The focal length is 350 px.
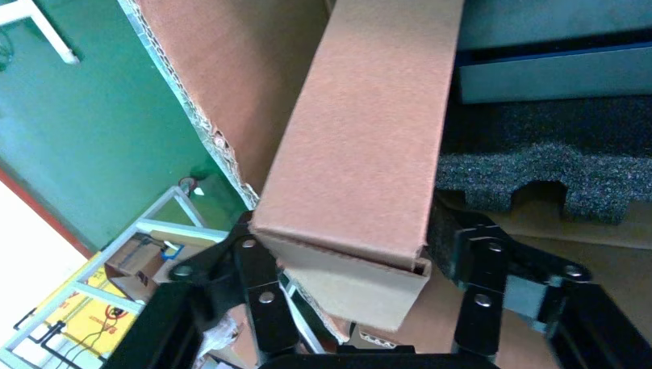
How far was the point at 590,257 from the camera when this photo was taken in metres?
0.281

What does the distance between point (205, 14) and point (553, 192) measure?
0.318 meters

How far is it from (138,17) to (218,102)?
0.048 metres

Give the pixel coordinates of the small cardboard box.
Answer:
[371,135]

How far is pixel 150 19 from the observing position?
5.61 inches

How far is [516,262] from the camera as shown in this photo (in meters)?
0.116

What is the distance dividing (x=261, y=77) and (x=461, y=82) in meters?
0.198

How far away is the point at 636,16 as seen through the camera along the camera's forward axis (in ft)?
0.843

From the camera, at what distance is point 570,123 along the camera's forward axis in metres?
0.271

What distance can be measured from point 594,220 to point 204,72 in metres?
0.321

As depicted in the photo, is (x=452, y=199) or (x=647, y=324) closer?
(x=647, y=324)

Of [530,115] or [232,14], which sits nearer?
[232,14]

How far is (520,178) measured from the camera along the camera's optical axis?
11.22 inches

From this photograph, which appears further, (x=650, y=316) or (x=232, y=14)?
(x=650, y=316)

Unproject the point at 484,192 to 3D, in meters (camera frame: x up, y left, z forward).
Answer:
(-0.007, -0.138, 0.305)

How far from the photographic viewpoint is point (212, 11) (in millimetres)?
168

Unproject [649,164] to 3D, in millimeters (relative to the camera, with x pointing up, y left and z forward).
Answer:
(13, -216, 231)

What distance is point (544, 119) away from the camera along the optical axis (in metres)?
0.282
